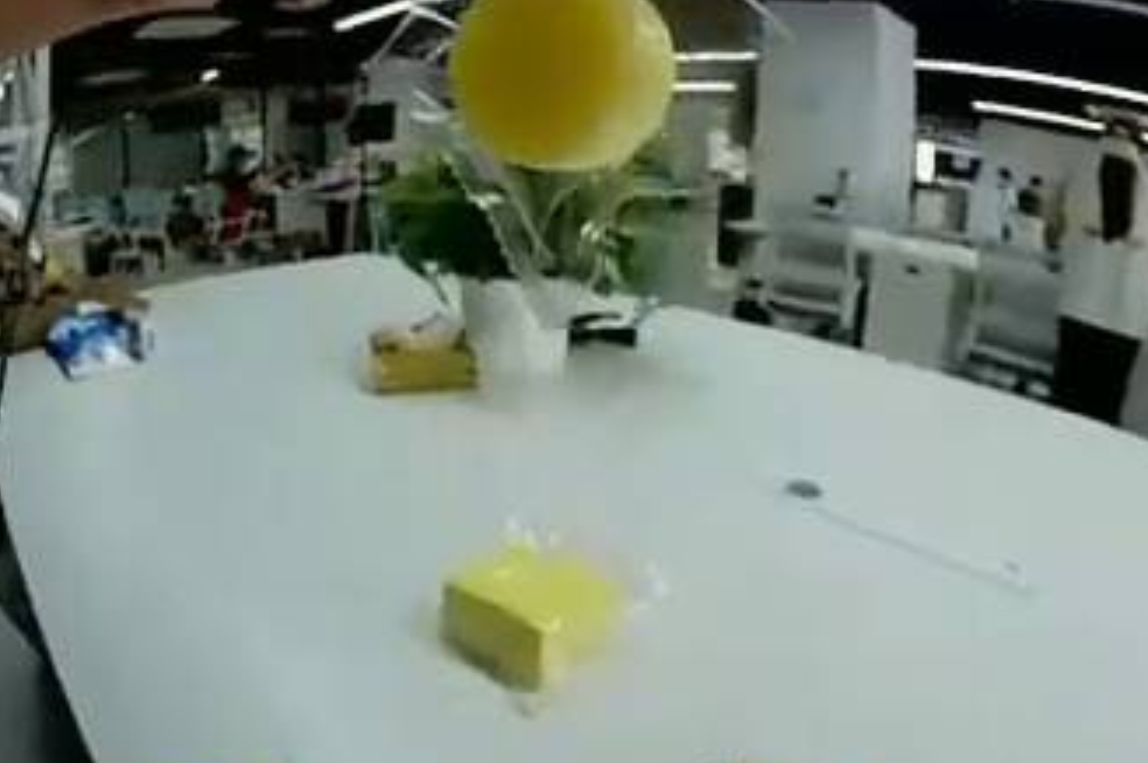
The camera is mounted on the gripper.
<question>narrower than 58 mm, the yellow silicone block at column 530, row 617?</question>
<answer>No.</answer>
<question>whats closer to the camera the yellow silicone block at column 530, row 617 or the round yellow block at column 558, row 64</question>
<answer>The round yellow block.</answer>
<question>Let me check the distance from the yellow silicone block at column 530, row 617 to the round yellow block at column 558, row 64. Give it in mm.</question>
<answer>About 292 mm.</answer>
